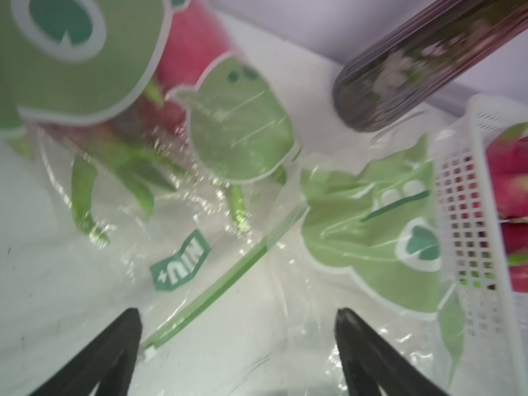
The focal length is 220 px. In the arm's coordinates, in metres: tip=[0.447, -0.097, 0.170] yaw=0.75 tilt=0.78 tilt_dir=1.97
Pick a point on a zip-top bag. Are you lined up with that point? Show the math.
Zip-top bag: pixel (169, 219)
Where the gripper would land if lowered vertically: (195, 283)
Gap right in the picture ≈ -0.030 m
Gap up in the picture ≈ 0.060 m
Picture right, in the arm's axes = (cos(yaw), sin(yaw)) = (cos(0.75), sin(0.75)) = (0.732, 0.682)
Picture up, in the arm's axes = (-sin(yaw), cos(yaw)) = (-0.682, 0.732)
Move = gap right × picture right + gap up × picture up = -0.030 × (0.732, 0.682) + 0.060 × (-0.682, 0.732) = (-0.063, 0.023) m
New position = tip + move = (0.447, -0.097) + (-0.063, 0.023) = (0.384, -0.074) m
Distance to move = √((-0.063)² + 0.023²) = 0.067 m
Lined up (within 0.02 m)? 0.067 ≥ 0.02, so no
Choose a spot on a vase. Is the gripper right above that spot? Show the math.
Vase: pixel (410, 75)
Where the gripper would land if lowered vertically: (195, 283)
Gap right in the picture ≈ 0.213 m
Gap up in the picture ≈ 0.209 m
Picture right, in the arm's axes = (cos(yaw), sin(yaw)) = (cos(0.75), sin(0.75)) = (0.732, 0.682)
Picture up, in the arm's axes = (-sin(yaw), cos(yaw)) = (-0.682, 0.732)
Move = gap right × picture right + gap up × picture up = 0.213 × (0.732, 0.682) + 0.209 × (-0.682, 0.732) = (0.013, 0.298) m
New position = tip + move = (0.447, -0.097) + (0.013, 0.298) = (0.460, 0.201) m
Distance to move = √(0.013² + 0.298²) = 0.298 m
Lined up (within 0.02 m)? 0.298 ≥ 0.02, so no
